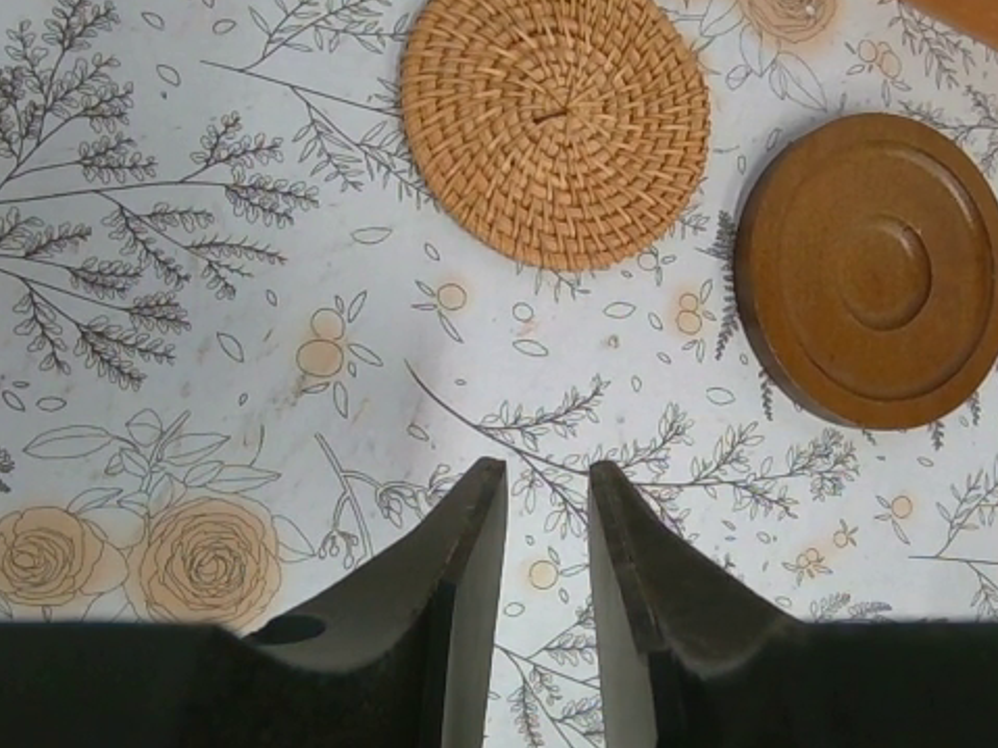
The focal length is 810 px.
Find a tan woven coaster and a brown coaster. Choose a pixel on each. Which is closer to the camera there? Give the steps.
Tan woven coaster: at (555, 113), depth: about 24.6 cm
Brown coaster: at (876, 251), depth: about 28.1 cm
Depths: 24.6 < 28.1
Closer to the camera: tan woven coaster
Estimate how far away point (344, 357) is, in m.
0.233
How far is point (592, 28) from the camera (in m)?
0.250
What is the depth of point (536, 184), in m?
0.245
